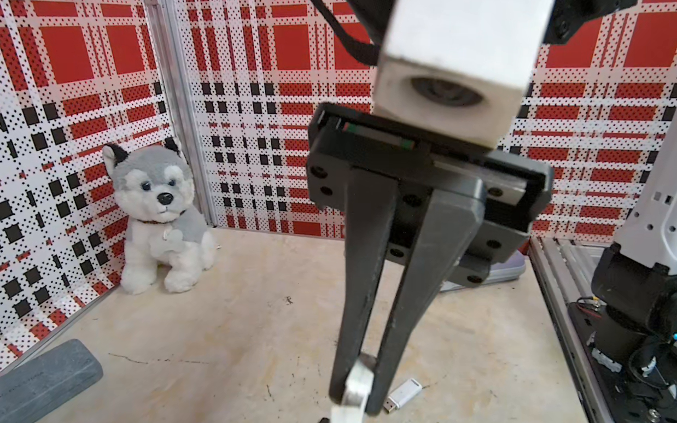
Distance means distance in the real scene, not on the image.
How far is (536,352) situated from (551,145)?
1.219 feet

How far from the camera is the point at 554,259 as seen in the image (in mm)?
666

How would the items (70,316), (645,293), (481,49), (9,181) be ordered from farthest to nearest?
(70,316)
(9,181)
(645,293)
(481,49)

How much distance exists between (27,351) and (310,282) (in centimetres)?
42.9

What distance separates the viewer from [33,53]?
540mm

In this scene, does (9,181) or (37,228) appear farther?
(37,228)

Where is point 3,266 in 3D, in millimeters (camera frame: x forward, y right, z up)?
(515, -469, -74)

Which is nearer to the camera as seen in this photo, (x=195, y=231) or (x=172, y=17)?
(x=195, y=231)

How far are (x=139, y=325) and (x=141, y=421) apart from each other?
171 mm

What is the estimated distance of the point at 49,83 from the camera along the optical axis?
56.5cm

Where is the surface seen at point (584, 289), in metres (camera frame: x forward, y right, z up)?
(0.587, 0.400, -0.121)

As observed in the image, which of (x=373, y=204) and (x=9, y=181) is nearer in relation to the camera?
(x=373, y=204)

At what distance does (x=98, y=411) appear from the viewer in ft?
1.364

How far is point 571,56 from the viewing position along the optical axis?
0.622 metres

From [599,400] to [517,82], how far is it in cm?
48.5

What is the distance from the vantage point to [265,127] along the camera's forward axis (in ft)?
2.619

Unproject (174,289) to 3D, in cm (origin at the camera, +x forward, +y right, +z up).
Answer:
(61.1, -27.4, -12.4)

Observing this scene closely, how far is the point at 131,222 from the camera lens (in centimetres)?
60.2

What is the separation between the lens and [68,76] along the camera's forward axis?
0.589m

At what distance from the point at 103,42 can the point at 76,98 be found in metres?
0.106

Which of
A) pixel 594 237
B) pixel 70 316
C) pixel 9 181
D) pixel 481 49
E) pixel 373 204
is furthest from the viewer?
pixel 594 237

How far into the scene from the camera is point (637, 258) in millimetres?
383

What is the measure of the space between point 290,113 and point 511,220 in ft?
2.185
